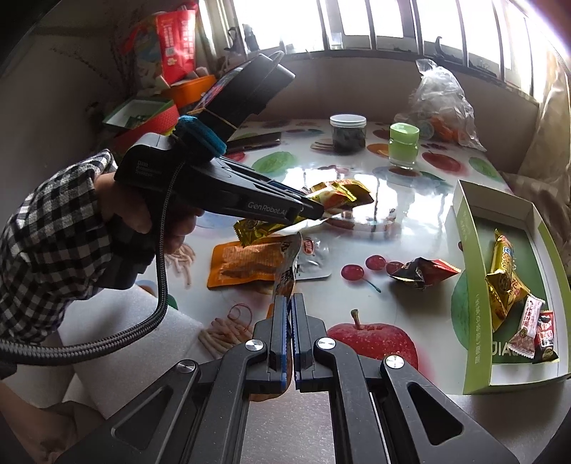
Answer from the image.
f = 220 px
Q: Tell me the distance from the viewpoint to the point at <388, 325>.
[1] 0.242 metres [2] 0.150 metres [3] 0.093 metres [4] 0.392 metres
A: [2] 0.150 metres
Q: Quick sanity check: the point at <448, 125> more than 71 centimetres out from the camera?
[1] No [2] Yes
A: [1] No
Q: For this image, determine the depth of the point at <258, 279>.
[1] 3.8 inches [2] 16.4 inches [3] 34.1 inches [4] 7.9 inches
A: [4] 7.9 inches
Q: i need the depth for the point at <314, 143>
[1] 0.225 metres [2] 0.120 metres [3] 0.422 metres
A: [3] 0.422 metres
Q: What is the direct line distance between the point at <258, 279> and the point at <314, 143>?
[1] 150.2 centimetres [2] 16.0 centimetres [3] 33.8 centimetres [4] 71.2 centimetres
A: [3] 33.8 centimetres
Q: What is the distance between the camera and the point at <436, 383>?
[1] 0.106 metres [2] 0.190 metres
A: [1] 0.106 metres
